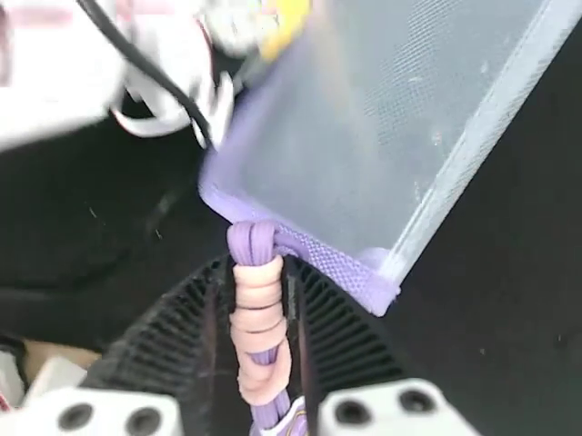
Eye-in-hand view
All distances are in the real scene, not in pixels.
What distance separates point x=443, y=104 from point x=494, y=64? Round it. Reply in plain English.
The vector from point x=443, y=104 to point x=494, y=64 has a length of 3 cm.
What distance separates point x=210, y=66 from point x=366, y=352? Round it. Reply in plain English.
The vector from point x=210, y=66 to point x=366, y=352 has a length of 16 cm.
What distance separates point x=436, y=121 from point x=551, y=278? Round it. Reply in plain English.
The vector from point x=436, y=121 to point x=551, y=278 has a length of 14 cm.
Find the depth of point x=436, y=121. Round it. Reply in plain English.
Point x=436, y=121 sits 22 cm from the camera.
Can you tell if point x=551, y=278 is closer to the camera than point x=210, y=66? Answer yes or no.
No.
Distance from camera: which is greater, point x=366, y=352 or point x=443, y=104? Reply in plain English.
In terms of distance to the camera, between point x=366, y=352 and point x=443, y=104 the larger belongs to point x=443, y=104.
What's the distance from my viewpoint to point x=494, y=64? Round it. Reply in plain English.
The camera depth at point x=494, y=64 is 22 cm.
